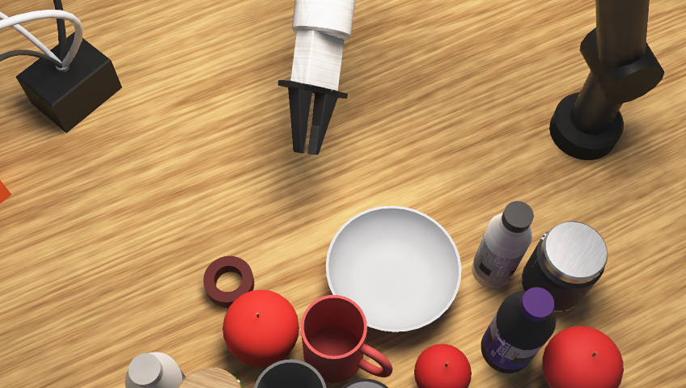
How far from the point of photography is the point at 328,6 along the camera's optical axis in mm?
799

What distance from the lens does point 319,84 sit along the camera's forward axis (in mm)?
822

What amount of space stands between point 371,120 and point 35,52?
0.415 m

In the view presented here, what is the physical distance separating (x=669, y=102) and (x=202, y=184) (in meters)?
0.622

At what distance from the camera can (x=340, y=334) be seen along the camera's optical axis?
0.863m

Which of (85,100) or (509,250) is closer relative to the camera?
(509,250)

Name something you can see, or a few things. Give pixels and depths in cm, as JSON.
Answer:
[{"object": "bowl", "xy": [395, 267], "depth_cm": 90.2}, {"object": "bottle", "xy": [154, 372], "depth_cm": 72.1}]

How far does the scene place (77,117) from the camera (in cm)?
98.2

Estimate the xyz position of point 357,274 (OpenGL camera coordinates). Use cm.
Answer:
(1.7, -9.4, -89.6)

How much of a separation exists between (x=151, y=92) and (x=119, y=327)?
12.71 inches

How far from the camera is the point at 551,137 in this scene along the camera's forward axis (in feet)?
3.262

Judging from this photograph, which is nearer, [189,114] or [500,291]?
[500,291]

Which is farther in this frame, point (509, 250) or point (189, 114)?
point (189, 114)

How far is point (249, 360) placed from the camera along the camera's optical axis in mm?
803

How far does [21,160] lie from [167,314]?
28.8 cm

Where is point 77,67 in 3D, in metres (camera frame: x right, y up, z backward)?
(-0.331, 0.158, -0.958)

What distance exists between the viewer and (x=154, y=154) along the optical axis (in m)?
0.973

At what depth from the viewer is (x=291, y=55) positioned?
3.444ft
